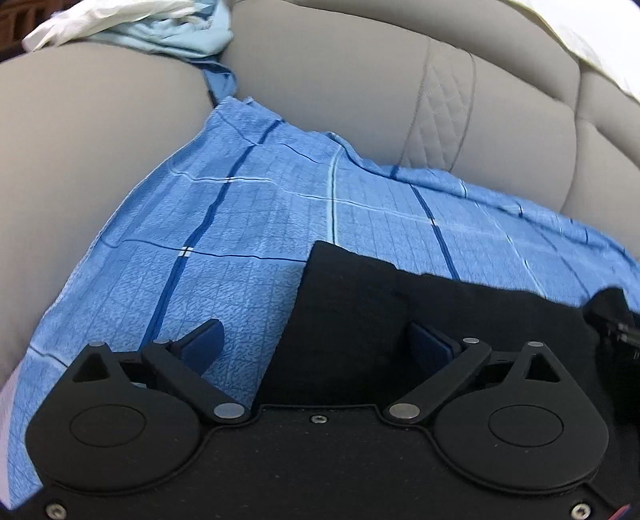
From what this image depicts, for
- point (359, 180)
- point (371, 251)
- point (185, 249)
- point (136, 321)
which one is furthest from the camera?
point (359, 180)

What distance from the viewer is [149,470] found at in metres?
0.037

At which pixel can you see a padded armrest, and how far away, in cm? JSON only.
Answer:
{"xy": [87, 140], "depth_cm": 18.8}

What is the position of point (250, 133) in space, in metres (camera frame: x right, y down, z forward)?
(-0.090, -0.157, 0.373)

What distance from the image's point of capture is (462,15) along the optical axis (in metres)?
0.356

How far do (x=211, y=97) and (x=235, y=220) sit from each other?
0.820ft

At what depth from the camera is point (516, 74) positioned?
394mm

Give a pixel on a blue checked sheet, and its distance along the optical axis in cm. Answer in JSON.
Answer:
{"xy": [248, 223], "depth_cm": 23.3}

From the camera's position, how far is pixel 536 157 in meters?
0.425

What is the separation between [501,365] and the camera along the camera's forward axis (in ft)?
0.258

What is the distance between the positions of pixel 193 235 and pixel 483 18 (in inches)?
22.78

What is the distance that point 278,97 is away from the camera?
1.360 ft

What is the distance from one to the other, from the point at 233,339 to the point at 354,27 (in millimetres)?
483

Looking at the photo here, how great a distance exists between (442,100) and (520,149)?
0.172 m

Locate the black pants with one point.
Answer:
(352, 319)

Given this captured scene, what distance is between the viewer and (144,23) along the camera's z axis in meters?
0.280

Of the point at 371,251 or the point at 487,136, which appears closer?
the point at 371,251

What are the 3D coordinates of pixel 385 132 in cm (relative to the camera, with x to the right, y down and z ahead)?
(10.0, -17.8, 41.8)

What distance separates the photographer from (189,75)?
0.337 m
